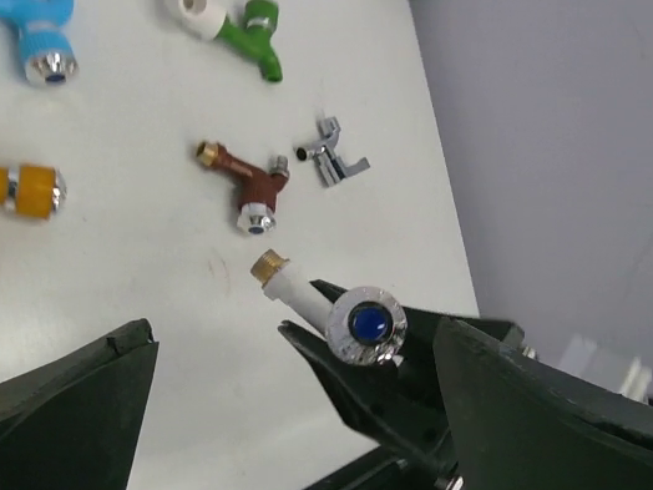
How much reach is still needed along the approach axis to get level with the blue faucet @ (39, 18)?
Roughly 0.300 meters ahead of the tips.
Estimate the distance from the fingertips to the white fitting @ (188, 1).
The white fitting @ (188, 1) is 0.426 meters away.
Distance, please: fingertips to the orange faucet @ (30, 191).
It's 0.268 meters.
